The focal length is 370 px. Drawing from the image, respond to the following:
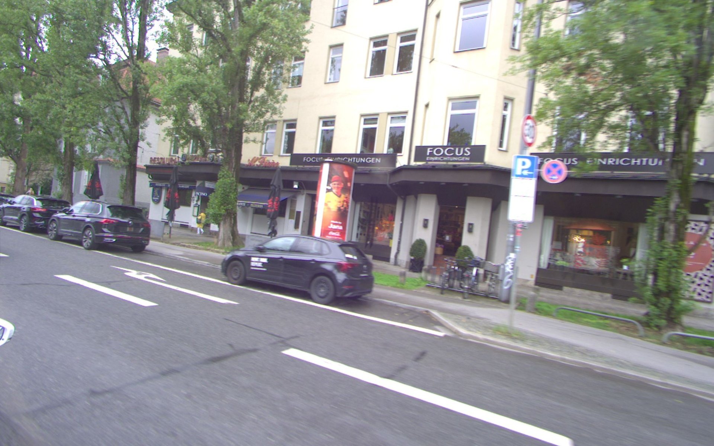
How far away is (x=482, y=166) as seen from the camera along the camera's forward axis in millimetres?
15105

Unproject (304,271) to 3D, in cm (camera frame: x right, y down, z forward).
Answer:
(-122, 83, 822)

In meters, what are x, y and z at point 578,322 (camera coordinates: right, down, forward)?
(5.43, 2.13, 9.07)

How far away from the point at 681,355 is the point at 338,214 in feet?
34.3

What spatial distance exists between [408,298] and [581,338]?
4.01 m

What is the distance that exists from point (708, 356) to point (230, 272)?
10.4m

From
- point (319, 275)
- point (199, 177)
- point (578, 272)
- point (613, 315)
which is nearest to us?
point (319, 275)

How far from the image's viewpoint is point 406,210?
18960mm

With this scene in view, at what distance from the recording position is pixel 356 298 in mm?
9275

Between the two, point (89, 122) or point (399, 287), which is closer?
point (399, 287)

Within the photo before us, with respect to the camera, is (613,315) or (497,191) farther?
(497,191)

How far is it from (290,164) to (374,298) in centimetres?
1452

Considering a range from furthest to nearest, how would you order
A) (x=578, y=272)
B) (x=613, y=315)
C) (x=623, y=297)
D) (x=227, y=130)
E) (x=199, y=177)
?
(x=199, y=177), (x=578, y=272), (x=227, y=130), (x=623, y=297), (x=613, y=315)

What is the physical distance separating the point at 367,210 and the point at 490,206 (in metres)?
8.56

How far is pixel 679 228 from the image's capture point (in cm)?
909

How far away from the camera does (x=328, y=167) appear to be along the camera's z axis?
14.3 m

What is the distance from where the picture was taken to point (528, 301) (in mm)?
11563

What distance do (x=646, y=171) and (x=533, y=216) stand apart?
9.63m

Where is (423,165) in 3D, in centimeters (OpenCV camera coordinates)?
(285, -290, 1630)

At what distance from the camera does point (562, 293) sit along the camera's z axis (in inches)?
595

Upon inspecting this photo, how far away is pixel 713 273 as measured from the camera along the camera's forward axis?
12836 mm

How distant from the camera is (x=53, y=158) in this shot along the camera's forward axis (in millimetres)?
26593

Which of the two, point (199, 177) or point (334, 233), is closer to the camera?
point (334, 233)
